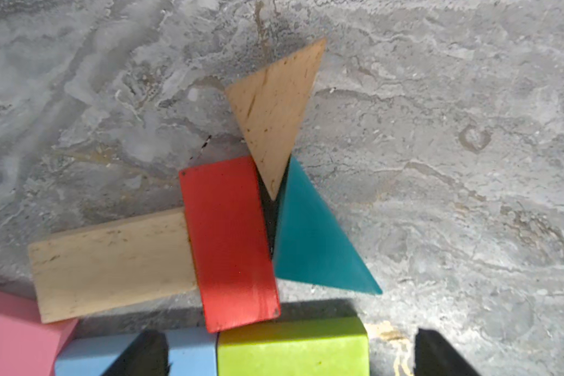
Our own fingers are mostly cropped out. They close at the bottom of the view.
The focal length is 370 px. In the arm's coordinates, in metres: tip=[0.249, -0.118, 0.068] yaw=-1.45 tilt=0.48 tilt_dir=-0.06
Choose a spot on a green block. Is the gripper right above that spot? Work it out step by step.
Green block: pixel (294, 368)
Where the gripper would land: (281, 281)
Gap right in the image: about 0.005 m
Gap up in the image: about -0.033 m
Image right, in the arm's axes = (cos(yaw), sin(yaw)) = (cos(-1.45), sin(-1.45)) = (0.121, -0.993)
Image up, in the arm's axes = (-sin(yaw), cos(yaw)) = (0.993, 0.121)
Move = gap right * image right + gap up * image up = 0.005 * (0.121, -0.993) + (-0.033) * (0.993, 0.121) = (-0.032, -0.009) m
Goal = tip + move = (0.249, -0.118) + (-0.032, -0.009) = (0.217, -0.127) m
Distance to move = sqrt((-0.032)^2 + (-0.009)^2) = 0.033 m
Lined up (within 0.02 m)? 0.033 >= 0.02, so no
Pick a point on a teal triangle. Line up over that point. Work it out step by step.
Teal triangle: pixel (316, 256)
Where the gripper would land: (281, 281)
Gap right in the image: about 0.011 m
Gap up in the image: about 0.012 m
Image right, in the arm's axes = (cos(yaw), sin(yaw)) = (cos(-1.45), sin(-1.45)) = (0.121, -0.993)
Image up, in the arm's axes = (-sin(yaw), cos(yaw)) = (0.993, 0.121)
Move = gap right * image right + gap up * image up = 0.011 * (0.121, -0.993) + 0.012 * (0.993, 0.121) = (0.013, -0.009) m
Goal = tip + move = (0.249, -0.118) + (0.013, -0.009) = (0.262, -0.127) m
Distance to move = sqrt(0.013^2 + (-0.009)^2) = 0.016 m
Lined up before moving (within 0.02 m)? 0.016 < 0.02, so yes
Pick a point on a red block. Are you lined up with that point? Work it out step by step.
Red block: pixel (221, 186)
Where the gripper would land: (281, 281)
Gap right in the image: about -0.024 m
Gap up in the image: about 0.035 m
Image right, in the arm's axes = (cos(yaw), sin(yaw)) = (cos(-1.45), sin(-1.45)) = (0.121, -0.993)
Image up, in the arm's axes = (-sin(yaw), cos(yaw)) = (0.993, 0.121)
Move = gap right * image right + gap up * image up = -0.024 * (0.121, -0.993) + 0.035 * (0.993, 0.121) = (0.032, 0.028) m
Goal = tip + move = (0.249, -0.118) + (0.032, 0.028) = (0.281, -0.090) m
Distance to move = sqrt(0.032^2 + 0.028^2) = 0.043 m
Lined up (within 0.02 m)? 0.043 >= 0.02, so no
